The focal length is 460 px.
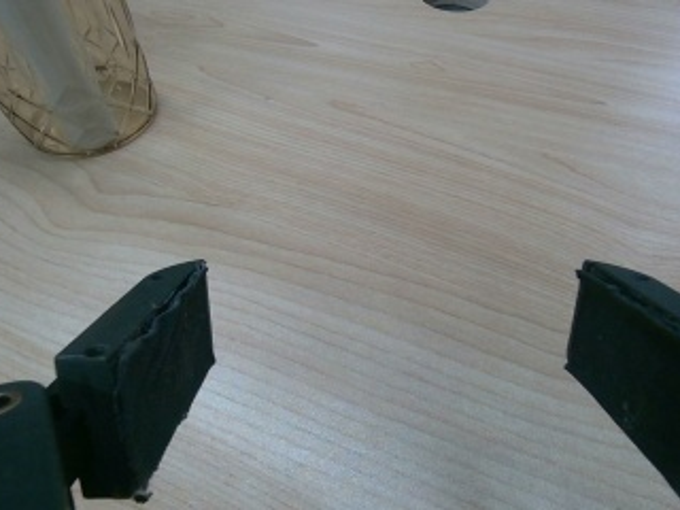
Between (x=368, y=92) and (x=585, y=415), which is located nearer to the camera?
(x=585, y=415)

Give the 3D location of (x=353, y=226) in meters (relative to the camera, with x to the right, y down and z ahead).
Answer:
(0.006, -0.013, 0.203)

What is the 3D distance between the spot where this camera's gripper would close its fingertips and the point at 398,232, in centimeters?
9.1

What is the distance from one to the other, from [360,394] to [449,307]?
49mm

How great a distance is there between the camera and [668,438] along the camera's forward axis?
7.2cm

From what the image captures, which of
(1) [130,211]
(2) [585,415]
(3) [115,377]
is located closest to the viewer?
(3) [115,377]

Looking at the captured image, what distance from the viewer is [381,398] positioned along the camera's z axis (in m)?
0.16

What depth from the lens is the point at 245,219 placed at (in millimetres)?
208

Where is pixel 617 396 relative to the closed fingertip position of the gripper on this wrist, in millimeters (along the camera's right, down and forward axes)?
(40, 20, -28)

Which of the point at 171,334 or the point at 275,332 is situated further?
the point at 275,332

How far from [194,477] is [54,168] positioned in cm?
17.3

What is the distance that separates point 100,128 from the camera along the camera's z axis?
22.9 cm

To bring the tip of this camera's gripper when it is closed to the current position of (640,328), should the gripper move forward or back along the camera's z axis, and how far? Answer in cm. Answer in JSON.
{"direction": "back", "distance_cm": 3.6}

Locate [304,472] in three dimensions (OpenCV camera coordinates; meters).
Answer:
(-0.011, 0.068, 0.143)

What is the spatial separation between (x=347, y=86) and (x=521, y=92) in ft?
0.33

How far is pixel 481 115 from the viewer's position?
24.9 cm

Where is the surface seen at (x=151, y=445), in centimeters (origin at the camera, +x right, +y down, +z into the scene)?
(-2.9, 2.9, 7.2)

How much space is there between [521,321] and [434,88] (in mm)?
154

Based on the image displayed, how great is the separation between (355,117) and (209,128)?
0.259 ft

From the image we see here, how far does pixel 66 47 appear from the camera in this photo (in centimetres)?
20.0

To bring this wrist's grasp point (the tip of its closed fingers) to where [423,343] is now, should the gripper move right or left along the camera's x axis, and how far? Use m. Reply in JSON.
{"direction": "right", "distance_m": 0.019}

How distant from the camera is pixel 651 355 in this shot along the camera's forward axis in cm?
7.4

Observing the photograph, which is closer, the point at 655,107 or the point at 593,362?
the point at 593,362

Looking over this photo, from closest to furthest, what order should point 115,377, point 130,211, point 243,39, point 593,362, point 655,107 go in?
point 115,377
point 593,362
point 130,211
point 655,107
point 243,39

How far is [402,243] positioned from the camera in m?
0.20

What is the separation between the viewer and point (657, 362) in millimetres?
73

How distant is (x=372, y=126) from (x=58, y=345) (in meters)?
0.17
